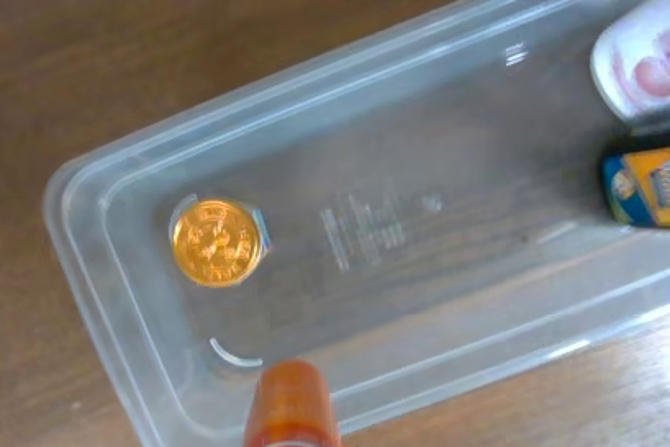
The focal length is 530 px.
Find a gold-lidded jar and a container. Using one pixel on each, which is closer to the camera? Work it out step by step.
Gold-lidded jar: pixel (218, 236), depth ≈ 23.8 cm
Container: pixel (451, 270), depth ≈ 29.7 cm
Compare the depths: 23.8 < 29.7
Answer: gold-lidded jar
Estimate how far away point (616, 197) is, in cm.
27.3
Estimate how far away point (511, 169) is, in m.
0.290
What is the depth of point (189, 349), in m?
0.303
